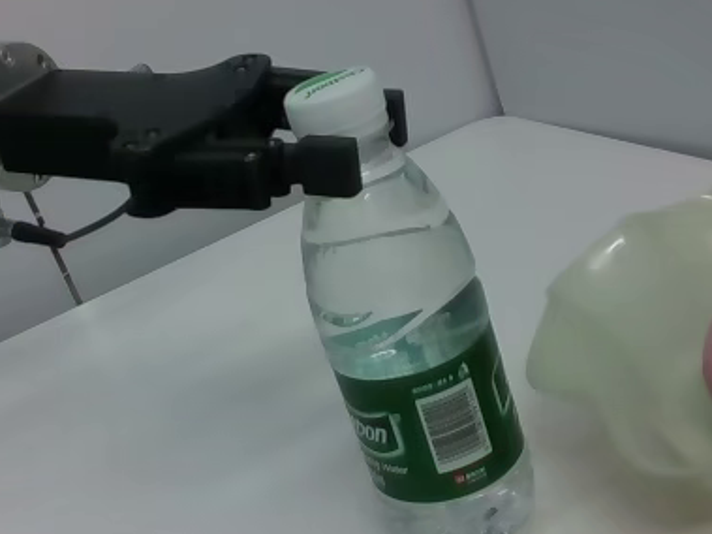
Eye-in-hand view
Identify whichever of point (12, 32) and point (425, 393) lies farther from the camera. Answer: point (12, 32)
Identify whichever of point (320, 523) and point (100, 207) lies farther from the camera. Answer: point (100, 207)
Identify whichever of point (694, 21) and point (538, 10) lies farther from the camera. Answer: point (538, 10)
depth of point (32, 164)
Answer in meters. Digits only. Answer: 0.385
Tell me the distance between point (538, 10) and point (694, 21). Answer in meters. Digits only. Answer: 0.152
